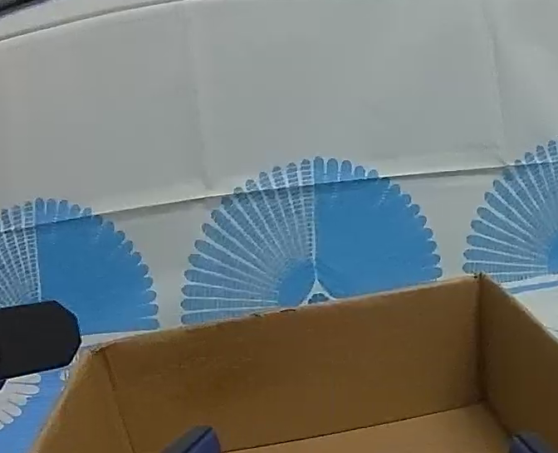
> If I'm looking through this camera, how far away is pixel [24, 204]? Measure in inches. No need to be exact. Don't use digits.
Twenty-five inches
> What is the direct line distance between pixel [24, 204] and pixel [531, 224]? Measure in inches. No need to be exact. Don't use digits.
Twenty-two inches
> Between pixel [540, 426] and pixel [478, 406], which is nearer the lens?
Pixel [540, 426]
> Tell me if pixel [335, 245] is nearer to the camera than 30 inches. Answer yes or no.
Yes
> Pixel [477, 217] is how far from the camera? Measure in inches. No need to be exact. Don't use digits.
Twenty-five inches
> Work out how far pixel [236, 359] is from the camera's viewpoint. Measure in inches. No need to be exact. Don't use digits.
Sixteen inches
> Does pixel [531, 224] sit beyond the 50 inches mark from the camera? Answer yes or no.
No
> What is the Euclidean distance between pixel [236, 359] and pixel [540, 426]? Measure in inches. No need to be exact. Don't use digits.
Eight inches
